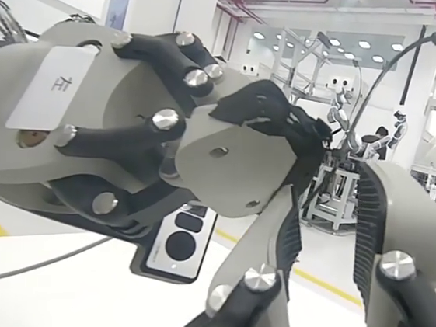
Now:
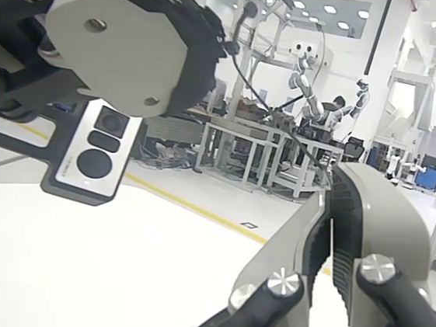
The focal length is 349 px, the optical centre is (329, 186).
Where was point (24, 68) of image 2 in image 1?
[144, 188]
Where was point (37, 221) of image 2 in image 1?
[107, 272]
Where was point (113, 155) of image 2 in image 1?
[196, 235]
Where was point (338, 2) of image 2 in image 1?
[372, 38]
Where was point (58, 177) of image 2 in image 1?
[149, 263]
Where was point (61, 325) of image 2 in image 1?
out of view
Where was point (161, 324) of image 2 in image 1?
out of view
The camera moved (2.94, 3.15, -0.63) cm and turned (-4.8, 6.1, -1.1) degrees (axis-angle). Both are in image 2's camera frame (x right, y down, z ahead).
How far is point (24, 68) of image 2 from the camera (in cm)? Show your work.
Same point in image 1: (144, 188)
Lens distortion: small
Without the rotation = (144, 188) rotated by (4.8, -6.1, 1.1) degrees = (93, 154)
Shift in y = 154 − 68 = 86 px
Pixels from centre = 154 − 186 = -32 px
Depth = (focal length × move down − pixels from centre × move ahead) ÷ shift = (349 × 3.15 − (-32) × (-0.63)) ÷ 86 = (1099.35 − 20.16) ÷ 86 = 1079.19 ÷ 86 = 12.5 cm
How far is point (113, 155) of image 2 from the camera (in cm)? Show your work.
Same point in image 1: (196, 235)
Lens distortion: small
Without the rotation = (196, 235) rotated by (4.8, -6.1, 1.1) degrees = (152, 204)
Shift in y = 204 − 155 = 49 px
Pixels from centre = 204 − 186 = 18 px
Depth = (focal length × move down − pixels from centre × move ahead) ÷ shift = (349 × 3.15 − 18 × (-0.63)) ÷ 49 = (1099.35 − (-11.34)) ÷ 49 = 1110.69 ÷ 49 = 22.7 cm
